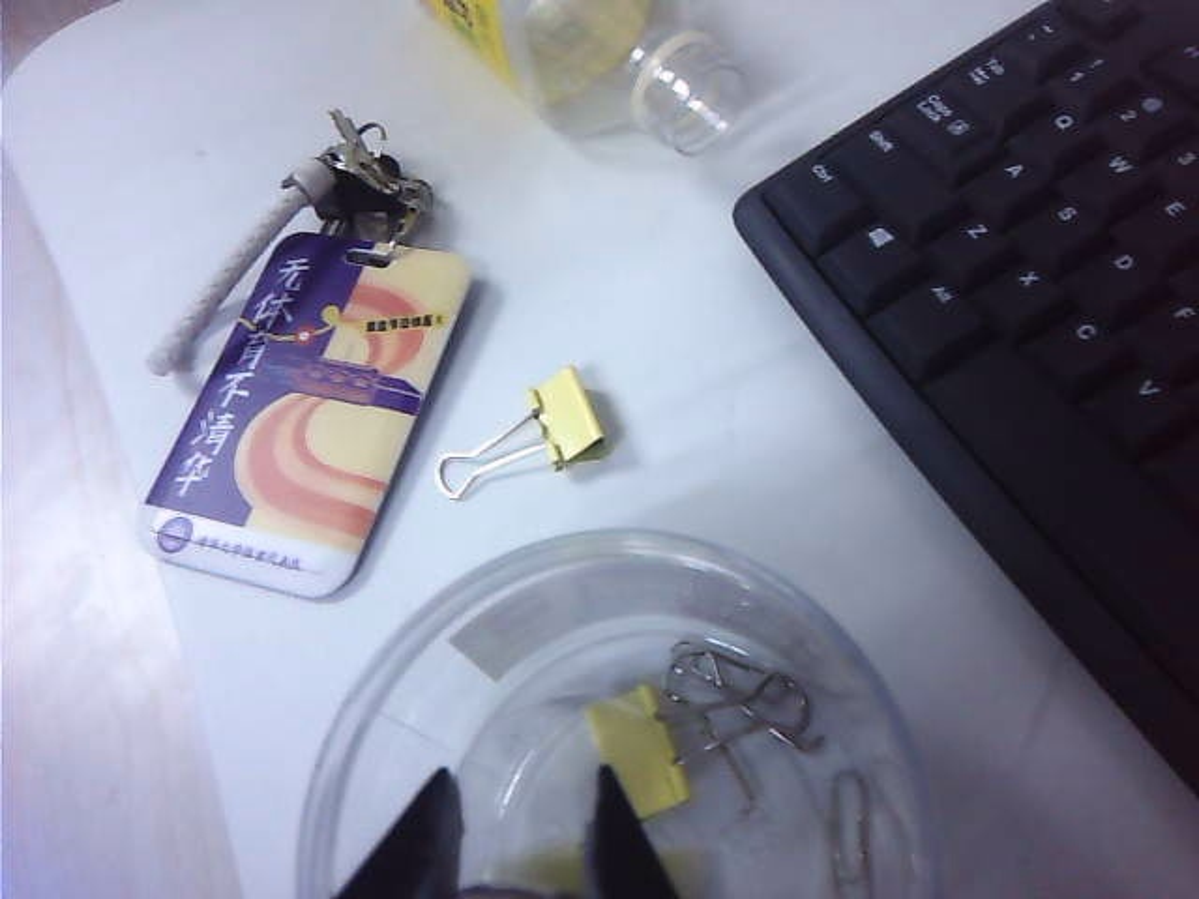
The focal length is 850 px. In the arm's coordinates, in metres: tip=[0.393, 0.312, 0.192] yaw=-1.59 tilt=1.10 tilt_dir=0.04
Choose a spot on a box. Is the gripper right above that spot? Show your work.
Box: pixel (564, 547)
Where the gripper would land: (621, 870)
Offset right in the picture ~ -0.016 m
Offset up in the picture ~ 0.075 m
Picture right, in the arm's axes = (cos(yaw), sin(yaw)) = (cos(-1.59), sin(-1.59)) = (-0.019, -1.000)
Picture up, in the arm's axes = (-sin(yaw), cos(yaw)) = (1.000, -0.019)
Move = offset right * picture right + offset up * picture up = -0.016 * (-0.019, -1.000) + 0.075 * (1.000, -0.019) = (0.075, 0.015) m
Goal = tip + move = (0.393, 0.312) + (0.075, 0.015) = (0.468, 0.327) m
Length of the move = sqrt(0.075**2 + 0.015**2) = 0.076 m
Lined up (within 0.02 m)? 0.076 >= 0.02, so no
